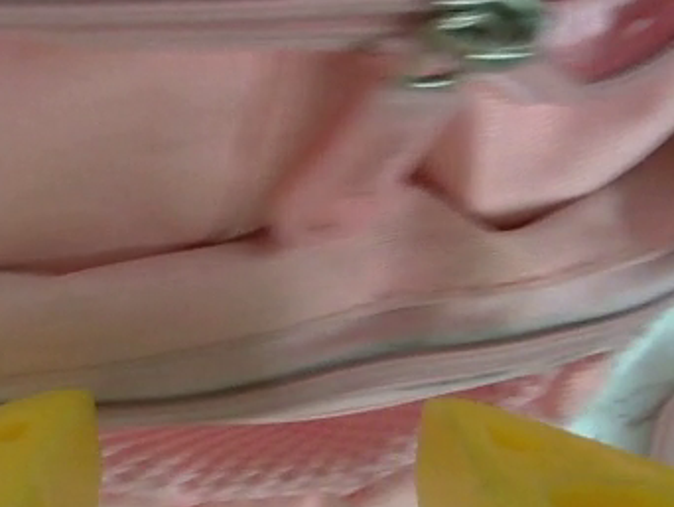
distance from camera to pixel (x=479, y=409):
9 centimeters
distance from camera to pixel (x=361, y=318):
11 centimeters
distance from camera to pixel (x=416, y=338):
11 centimeters
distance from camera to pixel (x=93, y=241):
9 centimeters
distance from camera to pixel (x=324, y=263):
10 centimeters
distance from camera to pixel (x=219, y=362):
10 centimeters
